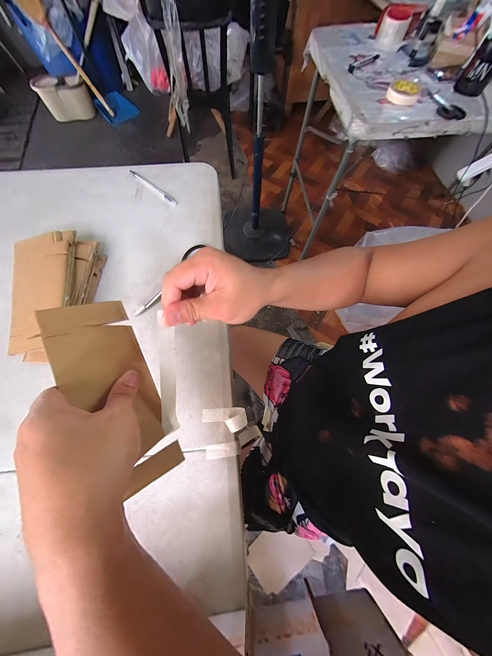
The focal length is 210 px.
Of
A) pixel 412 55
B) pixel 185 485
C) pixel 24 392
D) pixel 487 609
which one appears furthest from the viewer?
pixel 412 55

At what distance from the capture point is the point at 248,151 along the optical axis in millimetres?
1772

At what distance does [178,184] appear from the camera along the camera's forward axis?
46.5cm

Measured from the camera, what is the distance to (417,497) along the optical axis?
0.159m

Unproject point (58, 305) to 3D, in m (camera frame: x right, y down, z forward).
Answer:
(-0.297, -0.036, 0.326)

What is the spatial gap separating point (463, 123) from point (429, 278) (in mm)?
771

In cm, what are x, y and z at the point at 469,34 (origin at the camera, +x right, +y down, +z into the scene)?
(69.7, -91.6, 64.5)

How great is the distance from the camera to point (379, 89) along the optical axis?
25.36 inches

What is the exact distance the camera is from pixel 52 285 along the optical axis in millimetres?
330

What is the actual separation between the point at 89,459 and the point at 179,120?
5.824ft

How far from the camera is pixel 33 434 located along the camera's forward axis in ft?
0.447

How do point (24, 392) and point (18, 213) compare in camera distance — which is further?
point (18, 213)

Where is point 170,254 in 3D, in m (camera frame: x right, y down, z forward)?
(-0.149, -0.145, 0.411)

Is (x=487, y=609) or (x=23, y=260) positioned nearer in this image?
(x=487, y=609)

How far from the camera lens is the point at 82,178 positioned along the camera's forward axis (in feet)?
1.553

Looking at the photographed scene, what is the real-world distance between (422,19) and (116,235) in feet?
4.185

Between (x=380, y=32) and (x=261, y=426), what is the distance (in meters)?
1.385

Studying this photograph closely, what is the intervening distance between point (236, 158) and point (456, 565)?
219.6 cm

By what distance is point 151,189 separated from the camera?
0.462 metres

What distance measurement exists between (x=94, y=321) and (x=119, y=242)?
27.7 cm

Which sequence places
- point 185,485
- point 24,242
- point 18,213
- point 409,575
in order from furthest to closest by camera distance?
1. point 18,213
2. point 24,242
3. point 185,485
4. point 409,575

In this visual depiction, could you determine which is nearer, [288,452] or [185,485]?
[185,485]

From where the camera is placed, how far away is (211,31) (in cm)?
102.3
